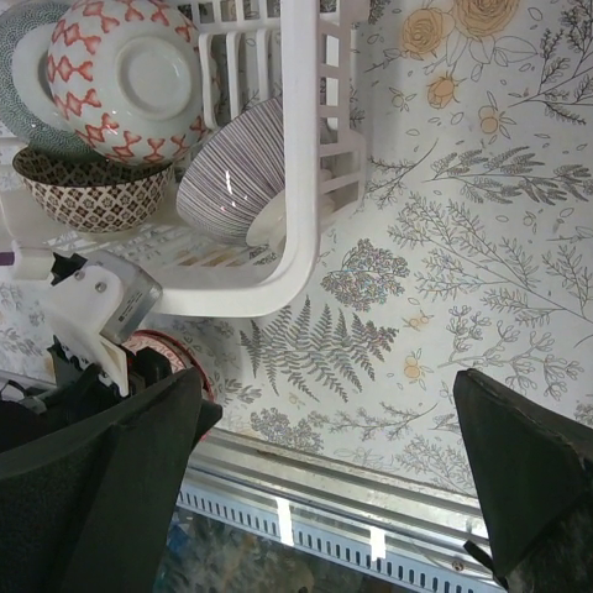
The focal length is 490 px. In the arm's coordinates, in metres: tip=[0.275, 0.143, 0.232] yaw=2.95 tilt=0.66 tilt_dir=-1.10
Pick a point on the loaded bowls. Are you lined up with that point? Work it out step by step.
Loaded bowls: at (127, 74)
Spot straight below the gripper: (468, 223)
Gap right in the image ≈ -0.198 m
Gap up in the image ≈ 0.097 m
Image right, in the arm's axes = (cos(yaw), sin(yaw)) = (cos(2.95), sin(2.95)) = (-0.982, 0.190)
Image up, in the arm's axes = (-sin(yaw), cos(yaw)) = (-0.190, -0.982)
Move = gap right × image right + gap up × image up = -0.198 × (-0.982, 0.190) + 0.097 × (-0.190, -0.982) = (0.176, -0.133) m
Goal = tip + move = (0.275, 0.143) + (0.176, -0.133) = (0.451, 0.010) m
Distance to move = √(0.176² + (-0.133)²) = 0.221 m
Lined up (within 0.02 m)? 0.221 ≥ 0.02, so no
